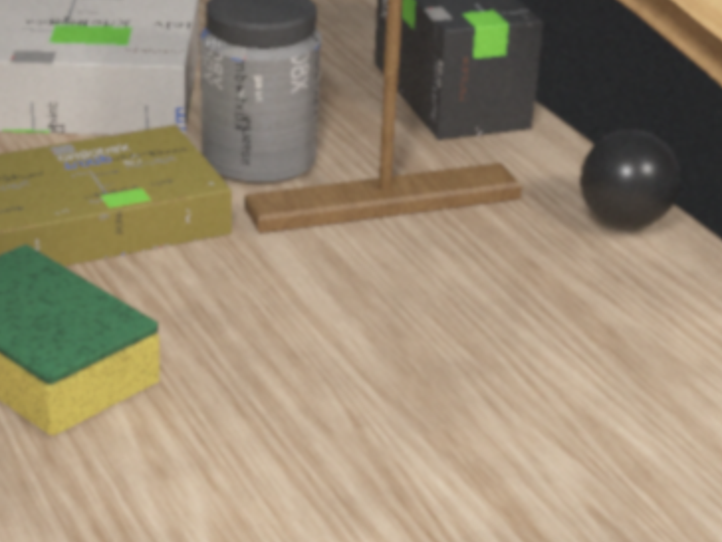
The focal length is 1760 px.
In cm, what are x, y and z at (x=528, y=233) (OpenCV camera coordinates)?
(9.5, -2.1, 100.0)

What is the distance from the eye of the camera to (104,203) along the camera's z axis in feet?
3.118

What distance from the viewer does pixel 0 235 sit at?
36.24 inches

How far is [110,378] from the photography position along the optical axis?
0.828 m

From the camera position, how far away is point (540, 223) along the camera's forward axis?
39.80 inches

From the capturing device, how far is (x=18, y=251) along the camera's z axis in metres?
0.891

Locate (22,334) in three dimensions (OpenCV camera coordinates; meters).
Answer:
(-0.159, 0.030, 0.826)

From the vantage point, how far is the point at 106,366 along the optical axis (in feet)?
2.698

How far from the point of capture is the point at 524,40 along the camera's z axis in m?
1.080

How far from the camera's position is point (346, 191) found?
100.9 centimetres

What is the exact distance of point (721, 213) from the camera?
2390 millimetres
